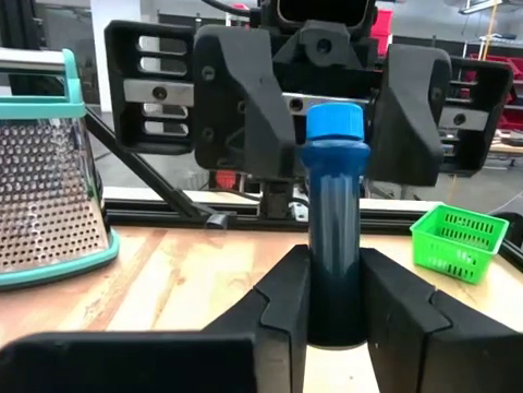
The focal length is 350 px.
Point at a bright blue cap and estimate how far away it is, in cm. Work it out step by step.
Position in the image: (335, 123)
Edges: (306, 120), (363, 123)
Size in pixels = √((363 − 306)² + (123 − 120)²) = 57 px
Real size ≈ 1.6 cm
Distance = focal length × real size ÷ size in pixels = 350 × 1.6 ÷ 57 = 9.8 cm
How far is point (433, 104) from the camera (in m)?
0.16
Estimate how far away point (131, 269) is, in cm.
45.9
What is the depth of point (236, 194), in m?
0.72
